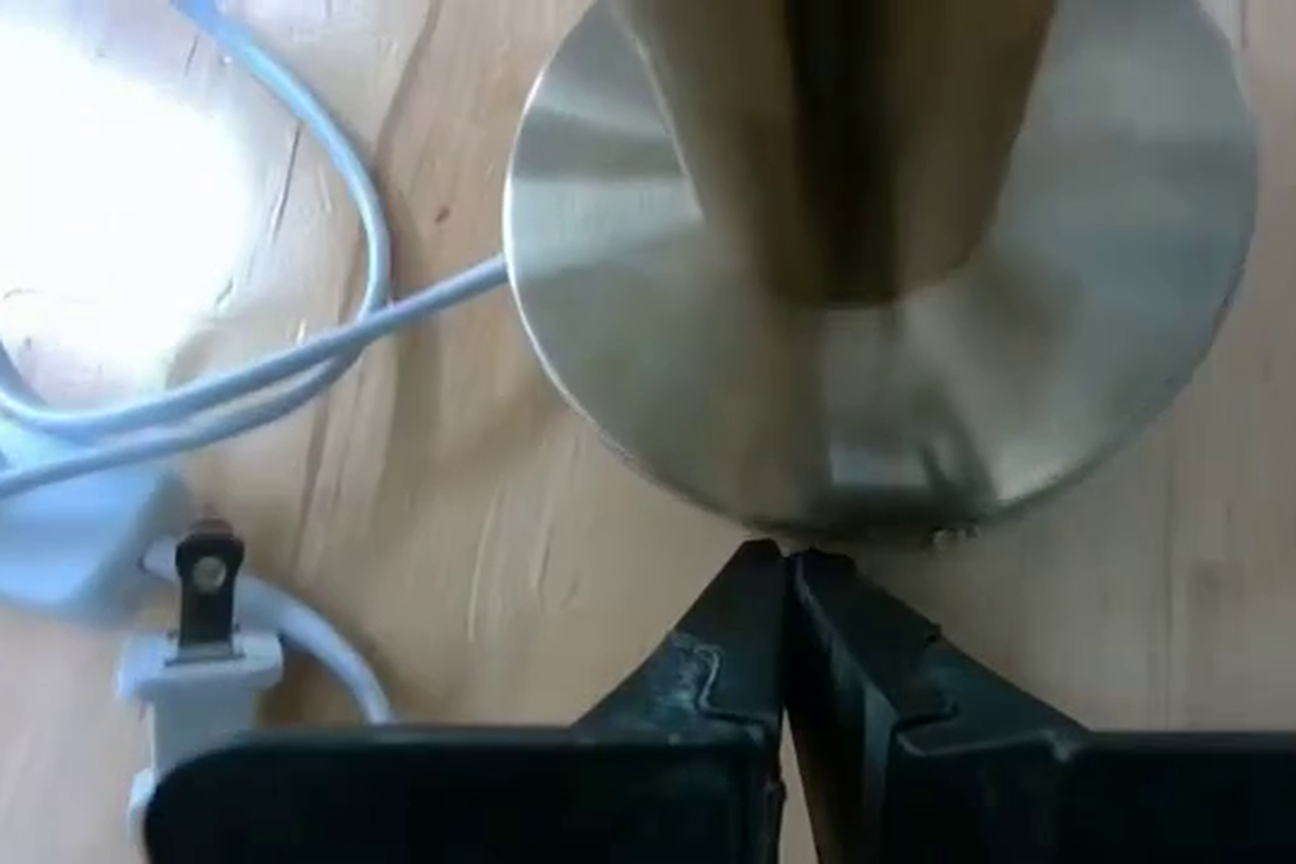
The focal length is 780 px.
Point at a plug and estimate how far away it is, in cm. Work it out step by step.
Pixel: (186, 625)
Endpoints: (123, 648), (256, 716)
Apparent span = √((256 − 123)² + (716 − 648)²) = 149 px
Physical span ≈ 2.0 cm
Depth = focal length × physical span ÷ apparent span = 780 × 2.0 ÷ 149 = 10.5 cm
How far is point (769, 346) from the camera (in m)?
0.098
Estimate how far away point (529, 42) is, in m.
0.133
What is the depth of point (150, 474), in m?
0.119
